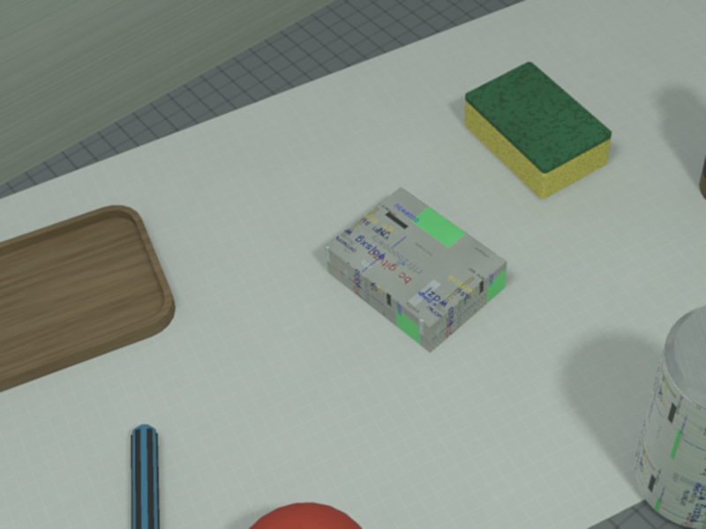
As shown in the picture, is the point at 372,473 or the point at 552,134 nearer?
the point at 372,473

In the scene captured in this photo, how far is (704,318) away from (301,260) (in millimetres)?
284

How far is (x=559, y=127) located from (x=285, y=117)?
0.651 feet

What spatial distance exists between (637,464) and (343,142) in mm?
316

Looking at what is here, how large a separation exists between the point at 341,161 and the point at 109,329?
0.657 ft

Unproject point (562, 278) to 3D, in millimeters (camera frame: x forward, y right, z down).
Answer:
(737, 133, 9)

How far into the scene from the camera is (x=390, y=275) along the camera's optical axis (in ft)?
2.332

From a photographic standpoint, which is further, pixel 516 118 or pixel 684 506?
pixel 516 118

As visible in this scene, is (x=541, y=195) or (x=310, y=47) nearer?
(x=541, y=195)

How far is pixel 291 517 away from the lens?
0.573 m

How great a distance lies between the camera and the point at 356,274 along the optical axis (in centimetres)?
71.9

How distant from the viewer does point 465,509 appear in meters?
0.642

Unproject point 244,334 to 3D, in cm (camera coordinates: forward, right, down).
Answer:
(72.5, -6.7, 4.4)

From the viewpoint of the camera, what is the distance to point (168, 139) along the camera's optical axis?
836 mm

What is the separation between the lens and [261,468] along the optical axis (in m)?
0.665

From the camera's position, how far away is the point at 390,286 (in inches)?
27.79

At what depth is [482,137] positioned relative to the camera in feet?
2.650
